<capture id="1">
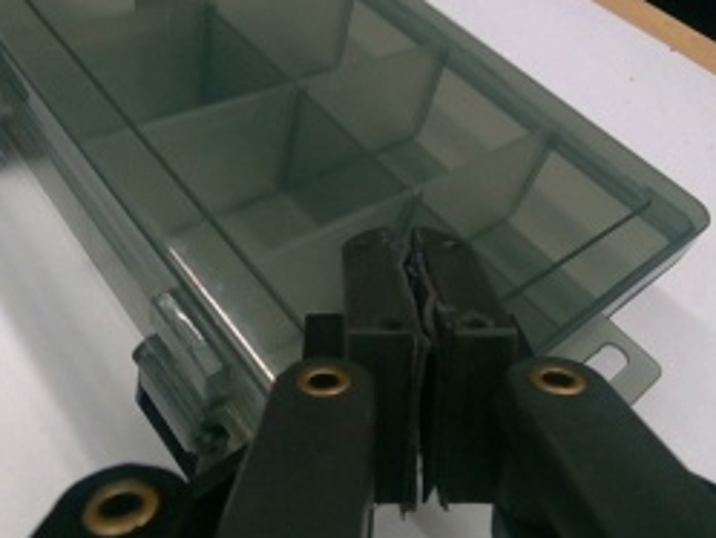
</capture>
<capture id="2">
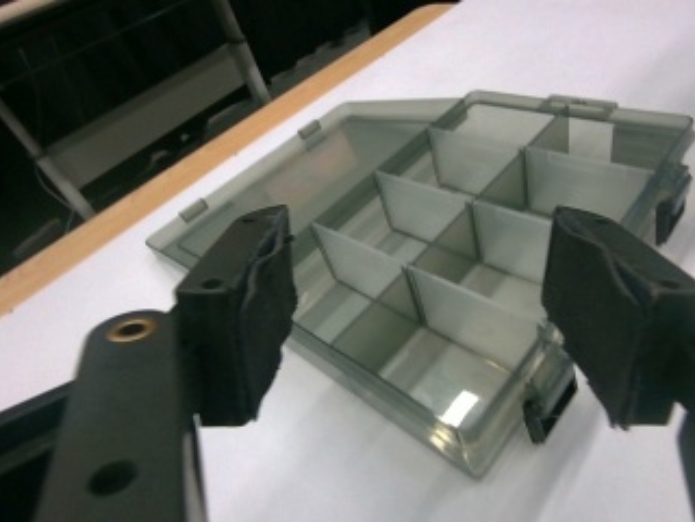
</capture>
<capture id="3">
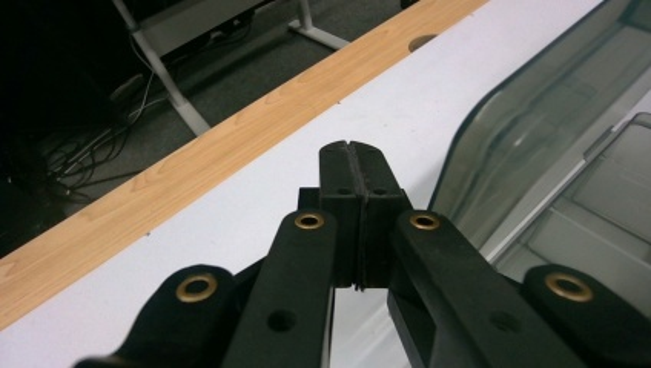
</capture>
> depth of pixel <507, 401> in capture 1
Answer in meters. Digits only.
0.070
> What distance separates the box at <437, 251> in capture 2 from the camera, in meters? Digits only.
0.211
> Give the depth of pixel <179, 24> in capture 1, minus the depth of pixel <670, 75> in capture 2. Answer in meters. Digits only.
-0.133
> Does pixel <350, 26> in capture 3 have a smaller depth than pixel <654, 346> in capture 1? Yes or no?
No
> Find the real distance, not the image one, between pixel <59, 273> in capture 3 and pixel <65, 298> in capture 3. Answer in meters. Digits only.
0.052
